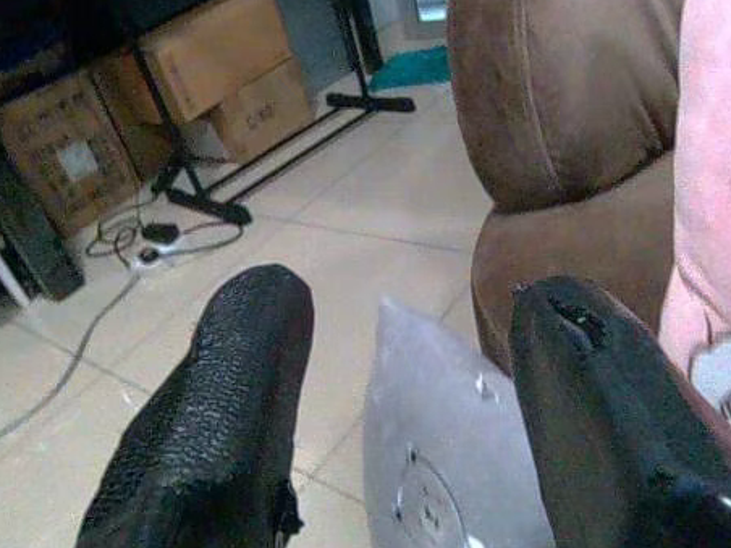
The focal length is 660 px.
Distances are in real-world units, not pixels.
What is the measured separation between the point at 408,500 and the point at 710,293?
0.278 m

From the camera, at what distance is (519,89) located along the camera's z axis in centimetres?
61.5

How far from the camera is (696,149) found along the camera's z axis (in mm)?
348

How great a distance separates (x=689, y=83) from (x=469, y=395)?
0.854 feet

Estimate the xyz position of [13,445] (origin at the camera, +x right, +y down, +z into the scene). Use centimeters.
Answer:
(-64.5, 31.4, 121.6)

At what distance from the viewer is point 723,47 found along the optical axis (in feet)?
1.072

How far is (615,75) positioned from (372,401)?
1.302 feet

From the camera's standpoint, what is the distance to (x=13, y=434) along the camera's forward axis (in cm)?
124.2

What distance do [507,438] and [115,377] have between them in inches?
40.77

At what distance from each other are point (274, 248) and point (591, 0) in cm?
104.1

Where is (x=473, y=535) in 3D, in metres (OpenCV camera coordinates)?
(0.074, 0.179, 0.460)

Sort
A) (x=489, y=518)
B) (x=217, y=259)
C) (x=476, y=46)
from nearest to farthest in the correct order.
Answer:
1. (x=489, y=518)
2. (x=476, y=46)
3. (x=217, y=259)

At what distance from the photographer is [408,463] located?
52.0 centimetres

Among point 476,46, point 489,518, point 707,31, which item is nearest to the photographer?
point 707,31

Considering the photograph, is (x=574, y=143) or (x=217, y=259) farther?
(x=217, y=259)

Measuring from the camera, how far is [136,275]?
63.50 inches

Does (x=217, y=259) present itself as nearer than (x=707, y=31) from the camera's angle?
No

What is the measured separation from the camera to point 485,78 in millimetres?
621

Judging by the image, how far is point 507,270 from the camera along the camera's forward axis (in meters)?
0.633

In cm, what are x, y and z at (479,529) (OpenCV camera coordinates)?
(7.8, 17.3, 45.4)

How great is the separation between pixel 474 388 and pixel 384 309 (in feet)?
0.532

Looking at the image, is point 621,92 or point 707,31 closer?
point 707,31

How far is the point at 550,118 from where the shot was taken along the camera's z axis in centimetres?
62.6
